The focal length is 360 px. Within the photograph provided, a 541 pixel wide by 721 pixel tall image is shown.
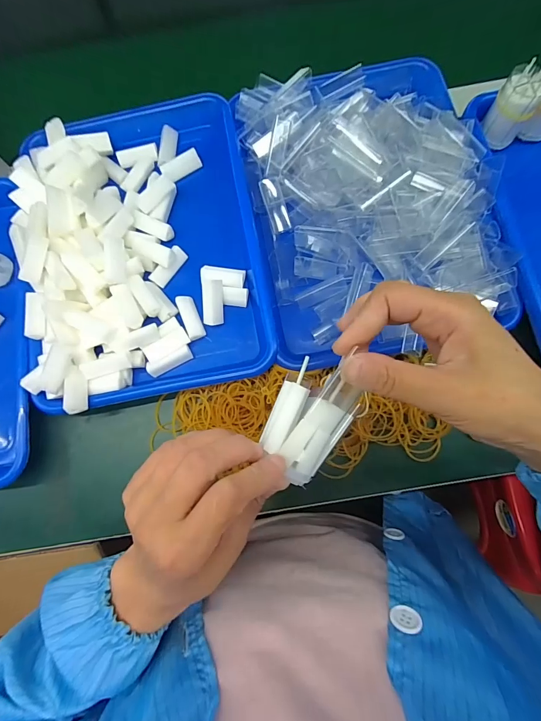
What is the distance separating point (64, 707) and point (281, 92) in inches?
22.68

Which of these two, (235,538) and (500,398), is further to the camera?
(235,538)

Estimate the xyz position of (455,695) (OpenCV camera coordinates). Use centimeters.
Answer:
(10.0, 18.2, 19.6)

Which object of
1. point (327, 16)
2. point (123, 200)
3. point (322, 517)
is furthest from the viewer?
point (327, 16)

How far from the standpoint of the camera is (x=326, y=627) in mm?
241

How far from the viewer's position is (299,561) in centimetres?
33.9

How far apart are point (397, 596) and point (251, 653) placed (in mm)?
110

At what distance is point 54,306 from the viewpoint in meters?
0.328

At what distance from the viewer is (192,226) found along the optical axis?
1.413 ft

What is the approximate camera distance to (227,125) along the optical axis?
0.398 m

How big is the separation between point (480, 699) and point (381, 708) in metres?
0.053

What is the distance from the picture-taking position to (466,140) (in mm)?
351

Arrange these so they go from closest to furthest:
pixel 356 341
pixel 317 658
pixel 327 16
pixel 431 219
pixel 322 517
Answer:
pixel 356 341, pixel 317 658, pixel 431 219, pixel 322 517, pixel 327 16

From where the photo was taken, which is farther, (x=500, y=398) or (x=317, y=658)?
(x=317, y=658)

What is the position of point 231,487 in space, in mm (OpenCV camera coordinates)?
(-20, 64, 181)

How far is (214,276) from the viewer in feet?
1.203

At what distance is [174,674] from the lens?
22.5cm

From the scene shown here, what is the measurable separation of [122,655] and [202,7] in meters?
0.900

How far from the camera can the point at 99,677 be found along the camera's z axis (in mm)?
220

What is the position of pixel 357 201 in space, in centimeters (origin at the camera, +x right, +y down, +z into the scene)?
(9.0, -16.4, 37.2)

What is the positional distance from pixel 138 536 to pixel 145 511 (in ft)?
0.042

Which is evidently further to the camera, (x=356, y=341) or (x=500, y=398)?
(x=356, y=341)

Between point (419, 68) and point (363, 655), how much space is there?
1.806ft
